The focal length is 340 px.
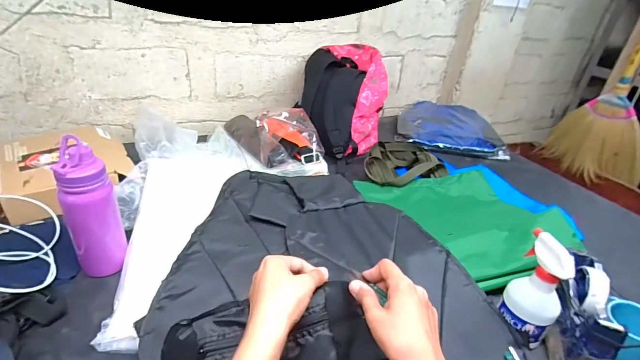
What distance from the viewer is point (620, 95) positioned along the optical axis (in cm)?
144.3

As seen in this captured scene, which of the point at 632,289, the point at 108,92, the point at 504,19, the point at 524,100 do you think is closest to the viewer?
the point at 632,289

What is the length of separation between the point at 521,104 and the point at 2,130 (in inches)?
84.79

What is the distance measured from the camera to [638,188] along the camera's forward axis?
4.726 ft

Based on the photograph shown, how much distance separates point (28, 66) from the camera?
89.7cm

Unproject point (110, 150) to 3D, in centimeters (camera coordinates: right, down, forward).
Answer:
(-54.4, -7.7, 88.3)

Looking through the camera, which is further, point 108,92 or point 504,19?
point 504,19

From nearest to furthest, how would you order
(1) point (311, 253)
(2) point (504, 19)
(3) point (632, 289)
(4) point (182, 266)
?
(4) point (182, 266) → (1) point (311, 253) → (3) point (632, 289) → (2) point (504, 19)

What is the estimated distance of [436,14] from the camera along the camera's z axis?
4.333ft

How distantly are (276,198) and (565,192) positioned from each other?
854 mm

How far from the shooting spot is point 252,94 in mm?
1184

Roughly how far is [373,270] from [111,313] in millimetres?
437

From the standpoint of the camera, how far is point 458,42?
4.622 ft

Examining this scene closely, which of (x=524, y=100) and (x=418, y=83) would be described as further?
(x=524, y=100)

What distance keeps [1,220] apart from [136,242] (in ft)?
0.993

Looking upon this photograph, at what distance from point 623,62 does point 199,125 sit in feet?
5.828

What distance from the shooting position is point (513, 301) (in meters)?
0.554

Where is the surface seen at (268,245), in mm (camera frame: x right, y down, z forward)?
(-97, 124, 640)

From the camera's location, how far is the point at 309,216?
0.705 meters

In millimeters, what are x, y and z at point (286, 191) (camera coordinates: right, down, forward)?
(-75, 26, 764)

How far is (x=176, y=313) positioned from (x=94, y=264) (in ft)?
0.692

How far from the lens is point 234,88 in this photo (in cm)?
114.9

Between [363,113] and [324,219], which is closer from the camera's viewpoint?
[324,219]
